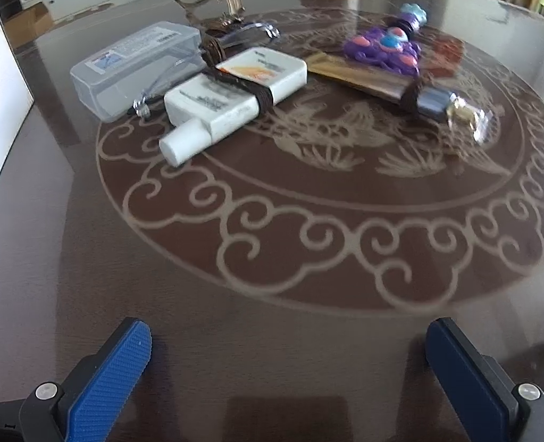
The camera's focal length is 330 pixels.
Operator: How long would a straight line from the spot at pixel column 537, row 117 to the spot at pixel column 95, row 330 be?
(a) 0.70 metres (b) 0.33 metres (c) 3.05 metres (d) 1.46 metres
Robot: b
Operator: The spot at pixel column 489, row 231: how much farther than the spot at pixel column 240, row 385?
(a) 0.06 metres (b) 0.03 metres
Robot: b
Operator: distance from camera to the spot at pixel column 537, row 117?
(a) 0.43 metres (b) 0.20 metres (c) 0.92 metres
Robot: b
